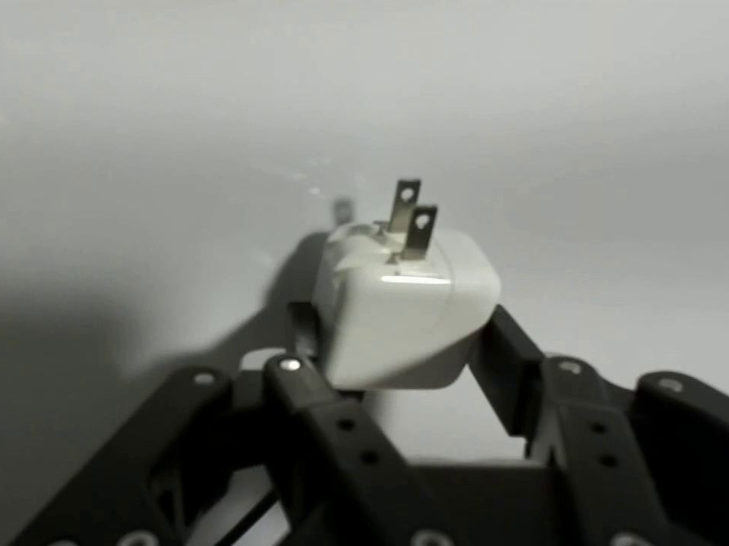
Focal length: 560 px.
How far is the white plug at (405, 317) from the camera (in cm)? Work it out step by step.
True size ~ 5.3 cm
Edges: (329, 233), (458, 375)
Size in pixels = sqrt((458 - 329)**2 + (375 - 233)**2) = 192 px
Depth = focal length * true size / size in pixels = 560 * 5.3 / 192 = 15.5 cm
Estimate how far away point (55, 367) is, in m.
0.161
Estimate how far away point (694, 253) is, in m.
0.227
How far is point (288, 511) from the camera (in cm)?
11.2
